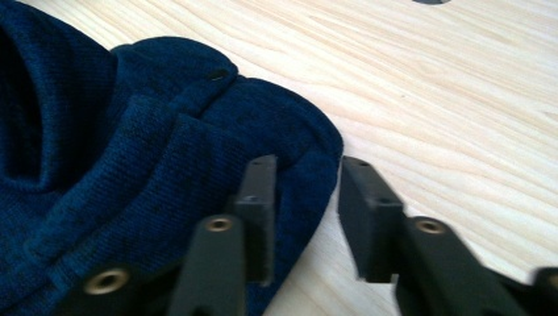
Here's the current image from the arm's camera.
(1) Tell which is farther away: the point at x=284, y=156 or the point at x=323, y=69.
Solution: the point at x=323, y=69
(2) Between the point at x=441, y=26 and the point at x=284, y=156, how far is it in cm?
Solution: Just about 18.3cm.
(3) The point at x=188, y=84 — depth in cm?
Solution: Approximately 15.7cm.
(4) If you measured from the camera, would the point at x=266, y=162 or the point at x=363, y=53 be closer?
Solution: Pretty sure it's the point at x=266, y=162.
(5) Give the depth of the point at x=207, y=199 relative to the camera. Report lengths in cm.
Solution: About 10.7cm from the camera.
(6) Checking: how far is the point at x=441, y=26 from my camera right now in cm?
Solution: The point at x=441, y=26 sits about 22.6cm away.
